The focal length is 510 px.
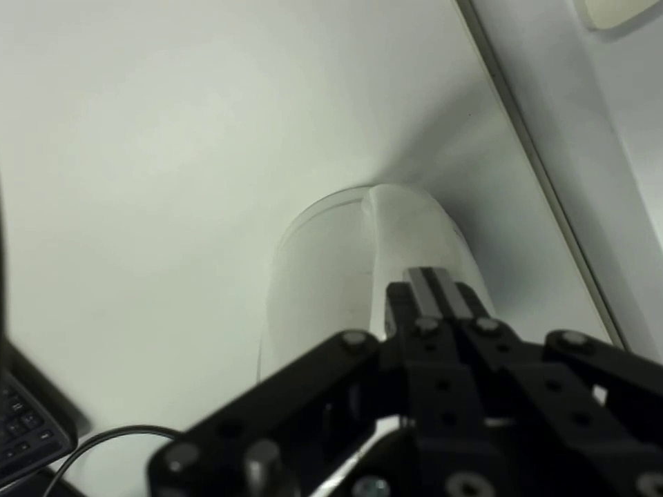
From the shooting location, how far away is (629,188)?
23.9 cm

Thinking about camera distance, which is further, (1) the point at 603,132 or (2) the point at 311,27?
(2) the point at 311,27

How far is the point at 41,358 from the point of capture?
457 millimetres

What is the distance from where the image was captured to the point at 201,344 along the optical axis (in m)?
0.444

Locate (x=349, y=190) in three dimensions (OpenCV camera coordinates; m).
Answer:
(0.014, -0.043, 0.377)

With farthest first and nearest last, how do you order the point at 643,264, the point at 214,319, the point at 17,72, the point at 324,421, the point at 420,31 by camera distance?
1. the point at 214,319
2. the point at 17,72
3. the point at 420,31
4. the point at 643,264
5. the point at 324,421

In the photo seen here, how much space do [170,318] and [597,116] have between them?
1.148 ft

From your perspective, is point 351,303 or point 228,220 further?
point 228,220

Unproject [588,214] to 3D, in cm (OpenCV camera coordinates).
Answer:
(16.6, -2.2, 32.5)

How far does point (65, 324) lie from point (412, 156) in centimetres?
32.5

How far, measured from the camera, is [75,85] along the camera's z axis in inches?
13.99

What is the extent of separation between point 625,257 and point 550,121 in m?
0.093

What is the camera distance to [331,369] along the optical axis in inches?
4.33

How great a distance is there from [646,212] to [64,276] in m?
0.413

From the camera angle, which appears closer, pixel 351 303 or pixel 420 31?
pixel 351 303

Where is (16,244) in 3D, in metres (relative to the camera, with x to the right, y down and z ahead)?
(-0.252, -0.003, 0.409)

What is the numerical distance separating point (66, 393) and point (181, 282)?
17.0cm

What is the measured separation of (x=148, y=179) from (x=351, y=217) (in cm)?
16.2

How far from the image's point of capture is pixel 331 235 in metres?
0.321

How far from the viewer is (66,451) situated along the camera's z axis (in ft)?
1.553

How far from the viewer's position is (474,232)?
15.34 inches

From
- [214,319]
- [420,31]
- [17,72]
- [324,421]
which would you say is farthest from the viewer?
[214,319]

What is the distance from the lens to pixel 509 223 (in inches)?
15.14
